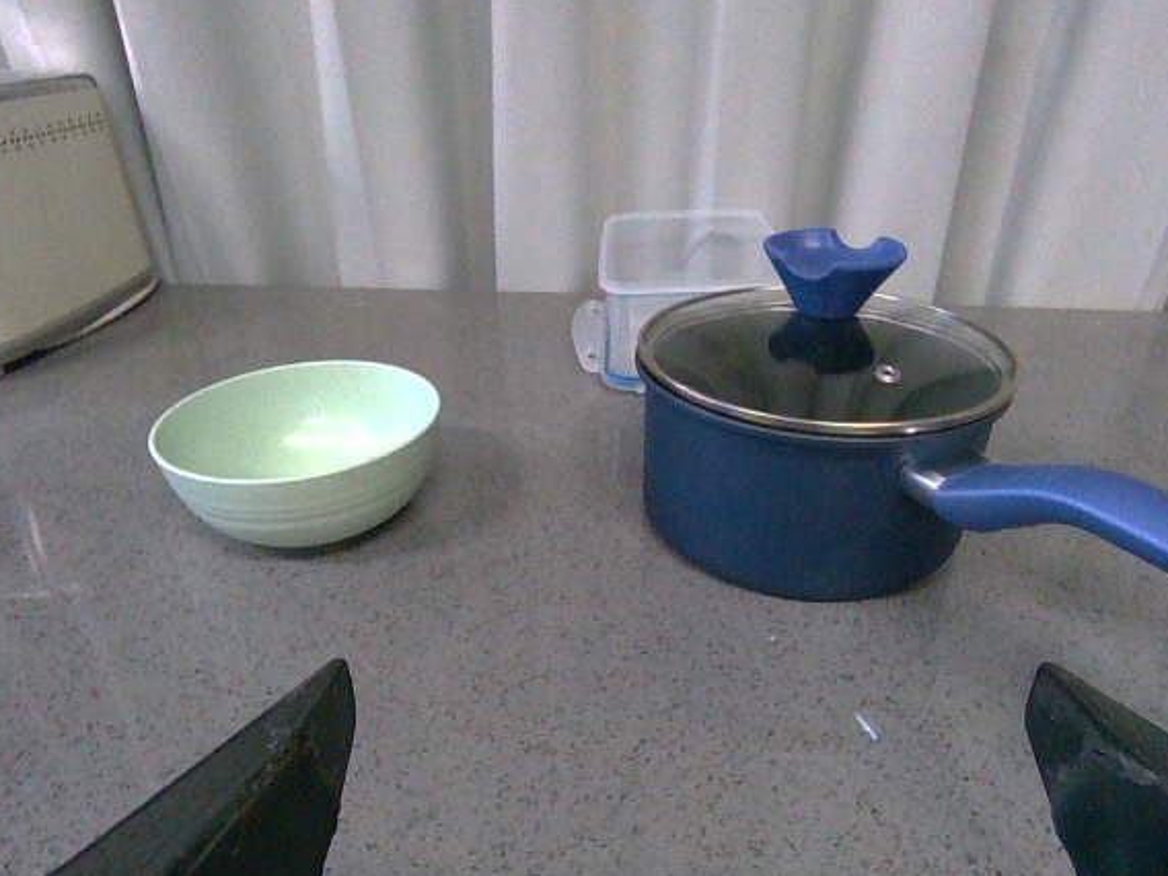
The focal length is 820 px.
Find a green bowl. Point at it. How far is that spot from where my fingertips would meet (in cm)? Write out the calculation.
Where the fingertips would meet: at (672, 683), depth: about 10.0 cm
Green bowl: at (303, 453), depth: about 45.0 cm
Ahead = object depth - fingertip depth = 45.0 - 10.0 = 35.0 cm
Right of the fingertips: about -17.5 cm
Down from the fingertips: about -4.8 cm
Straight-line distance = sqrt(ahead^2 + right^2 + down^2) = sqrt(35.0^2 + (-17.5)^2 + (-4.8)^2) = 39.4 cm
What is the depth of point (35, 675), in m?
0.32
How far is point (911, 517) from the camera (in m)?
0.33
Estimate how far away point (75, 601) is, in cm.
36.2
